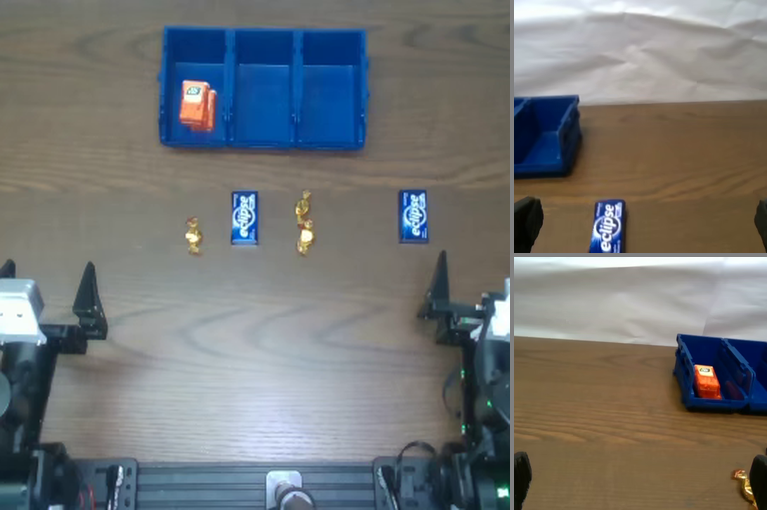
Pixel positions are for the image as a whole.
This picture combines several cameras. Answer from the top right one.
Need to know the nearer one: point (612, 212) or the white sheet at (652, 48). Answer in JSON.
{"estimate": "point (612, 212)"}
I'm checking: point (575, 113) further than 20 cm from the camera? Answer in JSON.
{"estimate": true}
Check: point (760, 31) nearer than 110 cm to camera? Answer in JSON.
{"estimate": true}
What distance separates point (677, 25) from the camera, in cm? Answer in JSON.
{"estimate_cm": 52.0}
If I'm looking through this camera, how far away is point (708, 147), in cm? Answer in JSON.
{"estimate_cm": 44.4}
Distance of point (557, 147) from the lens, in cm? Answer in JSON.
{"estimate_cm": 44.4}
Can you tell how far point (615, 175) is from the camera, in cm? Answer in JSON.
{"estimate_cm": 37.7}
